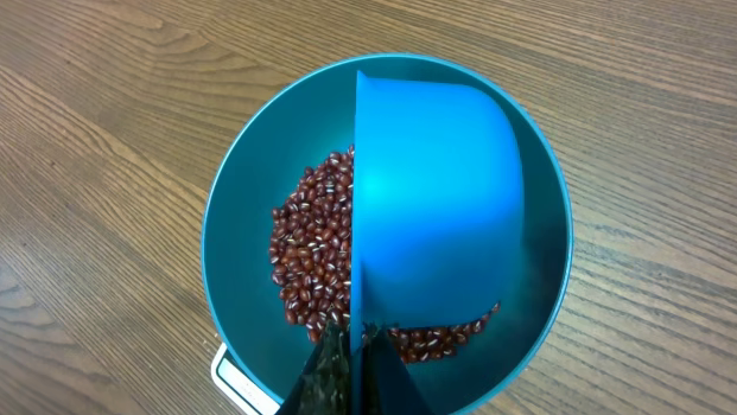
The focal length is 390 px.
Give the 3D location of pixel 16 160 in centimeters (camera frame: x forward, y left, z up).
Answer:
(38.7, 36.2, 4.8)

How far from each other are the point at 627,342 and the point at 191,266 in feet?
1.00

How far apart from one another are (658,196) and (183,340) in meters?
0.34

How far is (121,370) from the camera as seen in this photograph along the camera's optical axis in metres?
0.30

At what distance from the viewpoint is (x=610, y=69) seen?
0.26 metres

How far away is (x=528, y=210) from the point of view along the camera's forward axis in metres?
0.18

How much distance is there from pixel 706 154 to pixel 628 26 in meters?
0.10

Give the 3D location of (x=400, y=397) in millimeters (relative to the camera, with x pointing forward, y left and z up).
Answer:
(61, -5, -30)

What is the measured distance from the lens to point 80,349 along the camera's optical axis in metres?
0.32

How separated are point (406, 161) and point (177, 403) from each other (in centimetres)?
29.0

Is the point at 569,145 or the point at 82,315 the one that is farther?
the point at 82,315

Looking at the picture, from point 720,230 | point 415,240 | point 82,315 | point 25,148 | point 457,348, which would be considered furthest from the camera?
point 25,148

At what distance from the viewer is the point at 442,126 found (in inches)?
3.77

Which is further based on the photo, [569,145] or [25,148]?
[25,148]

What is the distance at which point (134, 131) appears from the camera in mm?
356

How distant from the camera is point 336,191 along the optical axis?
0.751ft

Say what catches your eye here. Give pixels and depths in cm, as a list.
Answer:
- round deep blue bowl [227,221]: 20.3 cm
- small blue plastic scoop [439,197]: 9.0 cm

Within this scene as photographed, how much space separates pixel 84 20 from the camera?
16.19 inches
